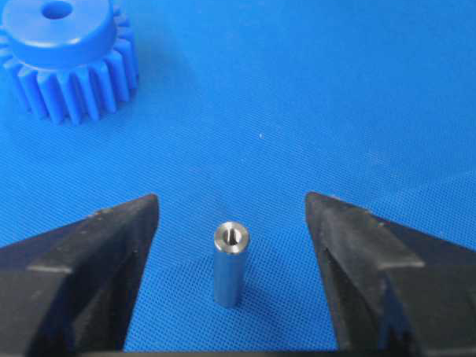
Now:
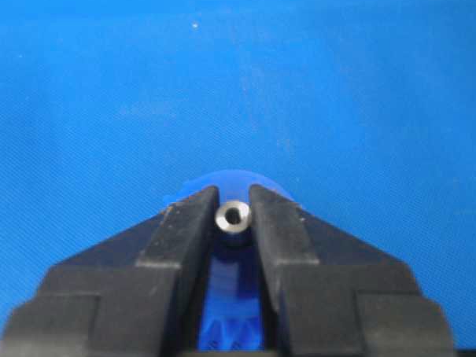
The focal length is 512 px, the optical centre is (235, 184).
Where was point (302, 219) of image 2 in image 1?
on the gripper
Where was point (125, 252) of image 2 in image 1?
on the gripper
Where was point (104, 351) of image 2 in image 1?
on the gripper
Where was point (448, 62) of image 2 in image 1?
out of view
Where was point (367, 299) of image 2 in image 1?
on the gripper
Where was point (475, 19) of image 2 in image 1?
out of view
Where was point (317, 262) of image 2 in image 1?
on the gripper
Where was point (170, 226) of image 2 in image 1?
on the gripper
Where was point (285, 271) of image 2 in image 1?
on the gripper
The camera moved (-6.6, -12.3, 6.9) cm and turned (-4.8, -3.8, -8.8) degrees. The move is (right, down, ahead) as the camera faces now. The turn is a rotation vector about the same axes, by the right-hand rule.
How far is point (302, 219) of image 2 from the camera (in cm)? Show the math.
Same point in image 1: it moves with the camera, so can't triangulate
Estimated depth ≈ 11.4 cm
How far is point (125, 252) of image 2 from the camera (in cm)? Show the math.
Same point in image 1: it moves with the camera, so can't triangulate
Estimated depth ≈ 9.3 cm
